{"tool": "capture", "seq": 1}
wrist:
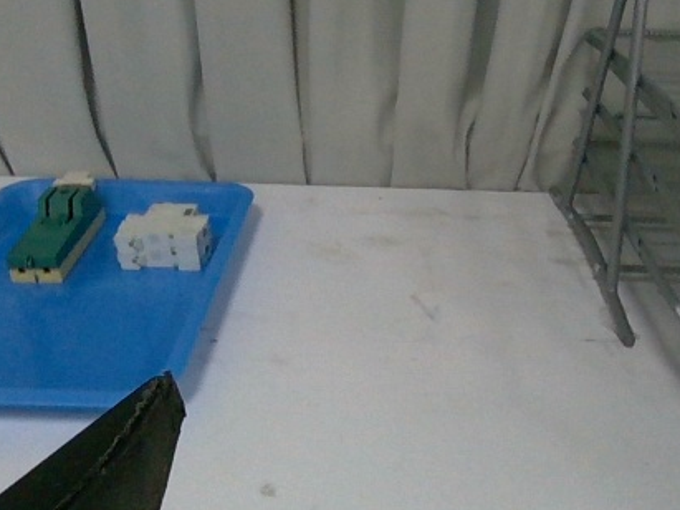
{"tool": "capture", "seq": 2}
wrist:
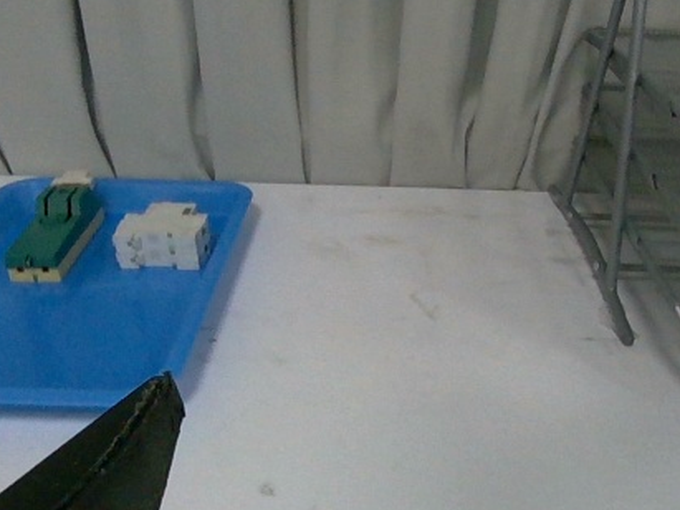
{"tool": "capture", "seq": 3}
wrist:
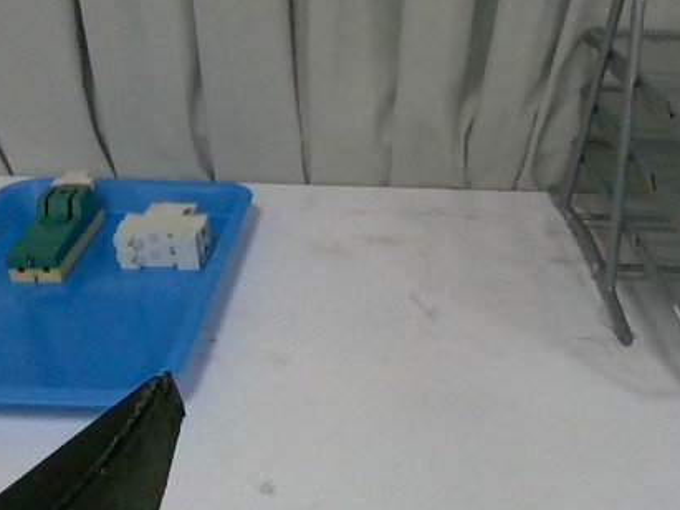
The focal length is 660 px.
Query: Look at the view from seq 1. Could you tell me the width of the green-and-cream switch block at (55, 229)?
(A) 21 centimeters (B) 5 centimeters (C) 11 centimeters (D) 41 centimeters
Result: (B)
